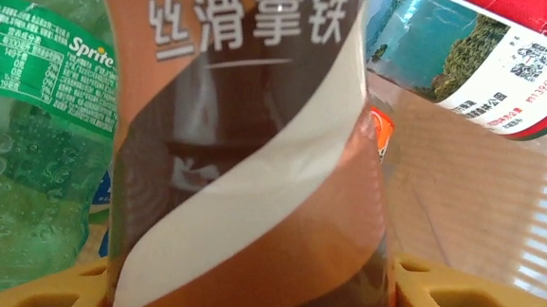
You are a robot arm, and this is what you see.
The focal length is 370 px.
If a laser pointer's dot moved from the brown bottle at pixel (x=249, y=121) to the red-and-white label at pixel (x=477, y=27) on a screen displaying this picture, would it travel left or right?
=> Right
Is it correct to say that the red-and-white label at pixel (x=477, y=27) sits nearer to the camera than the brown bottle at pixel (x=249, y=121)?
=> No
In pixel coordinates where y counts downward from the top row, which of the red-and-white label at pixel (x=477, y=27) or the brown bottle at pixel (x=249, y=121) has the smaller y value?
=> The red-and-white label
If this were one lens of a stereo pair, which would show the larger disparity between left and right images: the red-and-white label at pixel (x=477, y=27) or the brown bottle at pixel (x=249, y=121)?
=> The brown bottle
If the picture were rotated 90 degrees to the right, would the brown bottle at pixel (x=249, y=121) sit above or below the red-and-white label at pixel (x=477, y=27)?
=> Above
